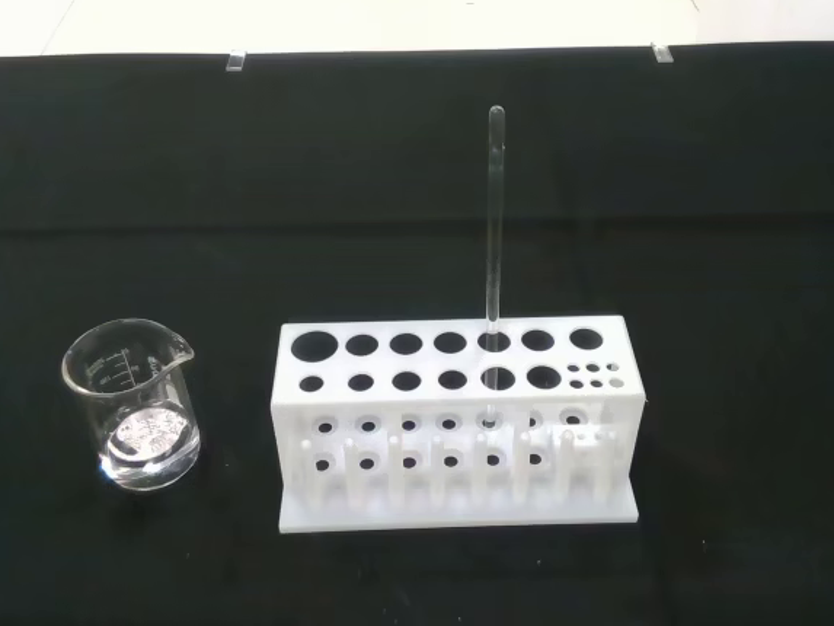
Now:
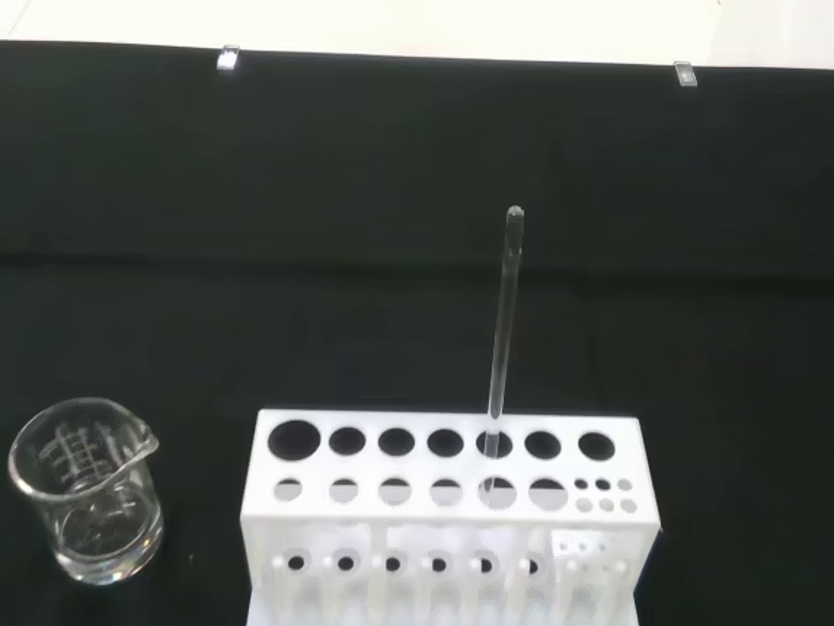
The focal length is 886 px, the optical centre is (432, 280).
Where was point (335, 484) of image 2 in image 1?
[353, 378]
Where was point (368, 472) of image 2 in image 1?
[382, 368]
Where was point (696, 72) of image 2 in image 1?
[672, 50]
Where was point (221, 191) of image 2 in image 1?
[237, 170]
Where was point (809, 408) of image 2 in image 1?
[787, 321]
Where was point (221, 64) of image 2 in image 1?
[230, 67]
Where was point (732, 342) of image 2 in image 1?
[714, 271]
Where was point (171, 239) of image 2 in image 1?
[192, 211]
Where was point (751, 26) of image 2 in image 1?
[730, 26]
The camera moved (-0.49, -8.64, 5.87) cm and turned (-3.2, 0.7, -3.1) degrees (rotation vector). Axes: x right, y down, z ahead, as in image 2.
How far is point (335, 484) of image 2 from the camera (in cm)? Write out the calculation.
Match in image 1: (353, 378)
Lens distortion: small
With the camera's turn undone = (353, 378) rotated by (3.2, -0.7, 3.1) degrees = (339, 324)
Shift in y = 324 - 484 = -160 px
Pixels from centre = 324 - 280 = 44 px
Depth = (focal length × move down - pixels from centre × move ahead) / shift = (886 × (-8.64) - 44 × 5.87) / (-160) = (-7655.04 - 258.28) / (-160) = -7913.32 / (-160) = 49.5 cm
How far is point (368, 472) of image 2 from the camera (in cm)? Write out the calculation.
Match in image 1: (382, 368)
Lens distortion: small
With the camera's turn undone = (382, 368) rotated by (3.2, -0.7, 3.1) degrees = (368, 315)
Shift in y = 315 - 472 = -157 px
Pixels from centre = 315 - 280 = 35 px
Depth = (focal length × move down - pixels from centre × move ahead) / shift = (886 × (-8.64) - 35 × 5.87) / (-157) = (-7655.04 - 205.45) / (-157) = -7860.49 / (-157) = 50.1 cm
